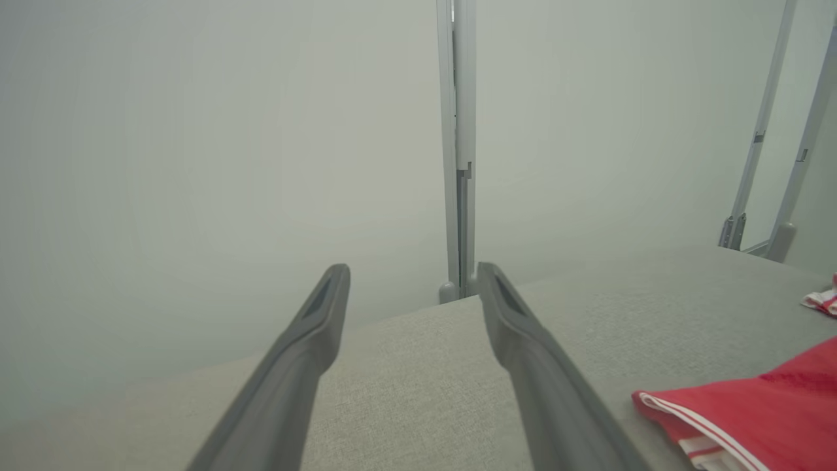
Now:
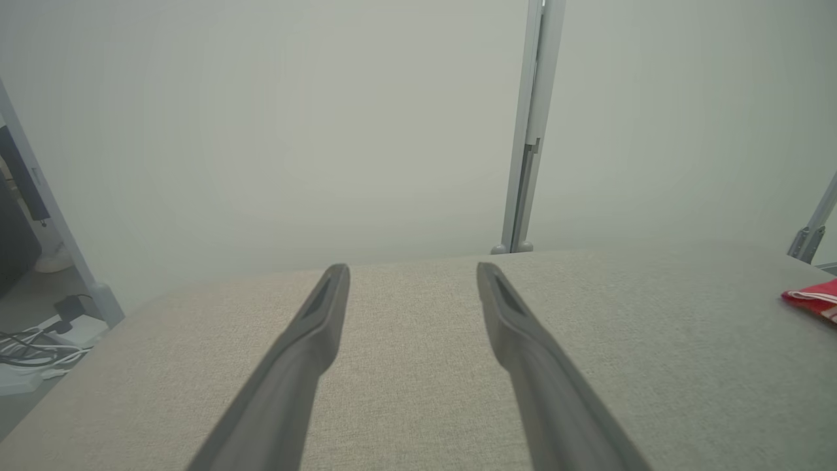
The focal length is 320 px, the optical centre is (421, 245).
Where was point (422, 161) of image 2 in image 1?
[342, 202]
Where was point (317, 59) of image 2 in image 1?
[188, 93]
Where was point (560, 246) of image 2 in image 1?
[511, 273]
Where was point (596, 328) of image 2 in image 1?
hidden
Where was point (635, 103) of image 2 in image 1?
[560, 116]
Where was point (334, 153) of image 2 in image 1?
[228, 205]
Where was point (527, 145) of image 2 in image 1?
[459, 171]
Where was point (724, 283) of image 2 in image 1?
[708, 301]
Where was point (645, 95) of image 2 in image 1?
[569, 108]
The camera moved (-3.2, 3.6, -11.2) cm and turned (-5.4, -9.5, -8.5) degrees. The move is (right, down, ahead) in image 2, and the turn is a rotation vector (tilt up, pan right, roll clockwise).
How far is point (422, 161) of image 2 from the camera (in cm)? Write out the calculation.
Same point in image 1: (342, 202)
Lens distortion: small
Without the rotation = (342, 202) rotated by (5.4, 9.5, 8.5) degrees = (405, 165)
Disparity in x = 405 - 422 = -17 px
Pixels from centre = 405 - 421 = -16 px
Depth = (focal length * move right - pixels from centre * move ahead) / disparity = (320 * (-3.2) - (-16) * (-11.2)) / (-17) = (-1024 - 179.2) / (-17) = -1203.2 / (-17) = 70.8 cm
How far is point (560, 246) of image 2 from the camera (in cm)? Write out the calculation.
Same point in image 1: (511, 273)
Lens distortion: small
Without the rotation = (511, 273) rotated by (5.4, 9.5, 8.5) degrees = (567, 261)
Disparity in y = 261 - 246 = 15 px
Pixels from centre = 261 - 245 = 16 px
Depth = (focal length * move down - pixels from centre * move ahead) / disparity = (320 * 3.6 - 16 * (-11.2)) / 15 = (1152 - (-179.2)) / 15 = 1331.2 / 15 = 88.7 cm
